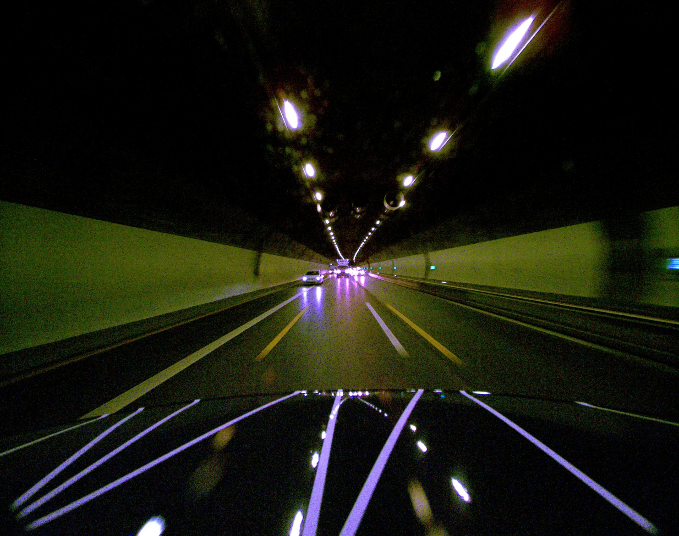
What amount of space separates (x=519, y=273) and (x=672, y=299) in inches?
254

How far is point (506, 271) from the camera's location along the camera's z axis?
14.6 m

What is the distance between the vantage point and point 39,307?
5.30 m

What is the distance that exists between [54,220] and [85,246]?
964 millimetres

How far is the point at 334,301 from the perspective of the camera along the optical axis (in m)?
12.1

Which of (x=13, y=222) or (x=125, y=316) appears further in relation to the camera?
(x=125, y=316)

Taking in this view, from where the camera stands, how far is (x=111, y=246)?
271 inches

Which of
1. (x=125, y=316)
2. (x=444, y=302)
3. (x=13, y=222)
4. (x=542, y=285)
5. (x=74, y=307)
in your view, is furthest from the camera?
(x=542, y=285)

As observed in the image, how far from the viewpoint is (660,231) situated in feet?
24.6

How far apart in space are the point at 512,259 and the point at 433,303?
332 inches

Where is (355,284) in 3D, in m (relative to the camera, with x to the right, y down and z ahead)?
(1.28, 1.20, 20.64)

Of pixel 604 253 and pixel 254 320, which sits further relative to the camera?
pixel 604 253

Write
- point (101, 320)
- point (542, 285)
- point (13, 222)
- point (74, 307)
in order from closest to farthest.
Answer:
point (13, 222)
point (74, 307)
point (101, 320)
point (542, 285)

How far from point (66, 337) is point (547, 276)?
58.0 feet

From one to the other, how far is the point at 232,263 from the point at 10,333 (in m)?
9.95

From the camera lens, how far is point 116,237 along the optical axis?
6.98 metres

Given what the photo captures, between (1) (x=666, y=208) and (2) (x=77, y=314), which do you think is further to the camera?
(1) (x=666, y=208)

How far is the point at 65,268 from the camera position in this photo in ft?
19.1

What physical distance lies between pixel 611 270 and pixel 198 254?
55.3 ft

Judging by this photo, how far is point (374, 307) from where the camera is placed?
9002mm

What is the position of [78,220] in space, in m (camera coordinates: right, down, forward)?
(-6.50, -1.25, 5.92)

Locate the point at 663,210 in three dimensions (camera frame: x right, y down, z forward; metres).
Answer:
(9.91, -1.85, 7.32)

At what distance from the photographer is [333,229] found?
120 ft
